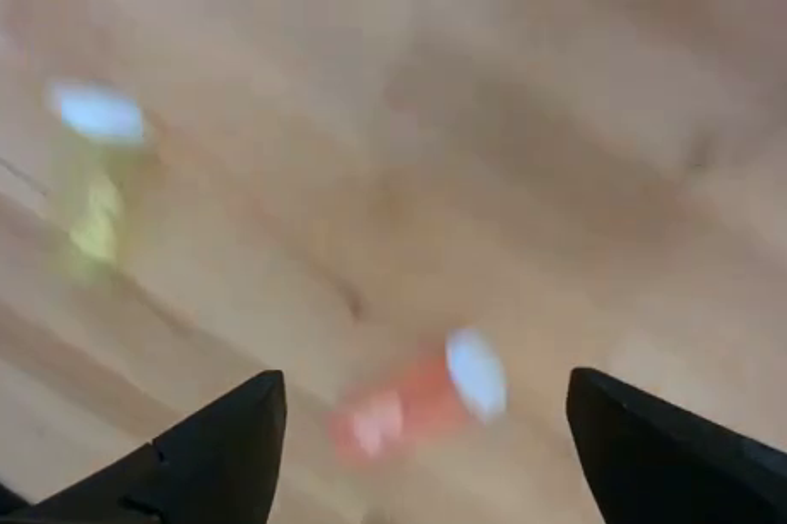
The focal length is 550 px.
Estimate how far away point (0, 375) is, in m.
0.251
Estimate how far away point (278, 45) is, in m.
0.180
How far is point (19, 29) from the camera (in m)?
0.196
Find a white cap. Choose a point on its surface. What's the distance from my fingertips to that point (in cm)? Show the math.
Where the fingertips would meet: pixel (440, 396), depth ≈ 10.9 cm
White cap: pixel (476, 367), depth ≈ 20.1 cm
Forward = object depth - fingertip depth = 20.1 - 10.9 = 9.2 cm
Right of the fingertips ≈ 2.2 cm
Down from the fingertips ≈ 0.5 cm
Straight-line distance = √(forward² + right² + down²) = √(9.2² + 2.2² + 0.5²) = 9.5 cm
